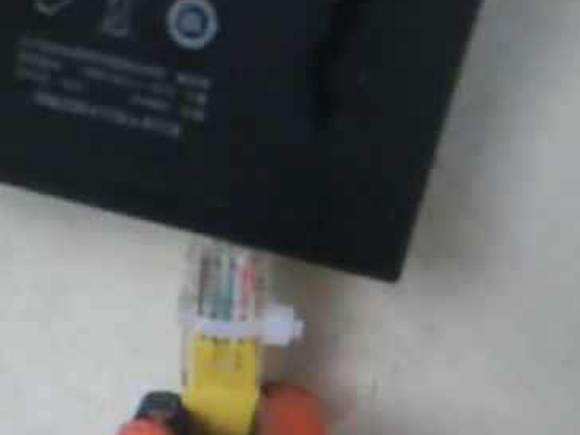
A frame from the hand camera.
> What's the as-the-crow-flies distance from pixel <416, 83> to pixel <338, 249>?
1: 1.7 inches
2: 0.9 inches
2
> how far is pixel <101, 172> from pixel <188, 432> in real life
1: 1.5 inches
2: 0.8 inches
1
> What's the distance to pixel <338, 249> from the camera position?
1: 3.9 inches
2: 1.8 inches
1
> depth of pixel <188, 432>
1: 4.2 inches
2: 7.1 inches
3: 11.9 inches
1
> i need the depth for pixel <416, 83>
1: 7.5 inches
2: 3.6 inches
2
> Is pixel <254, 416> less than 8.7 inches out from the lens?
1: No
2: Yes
2
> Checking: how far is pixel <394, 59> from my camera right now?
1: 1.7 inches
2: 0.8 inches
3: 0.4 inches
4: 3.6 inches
4
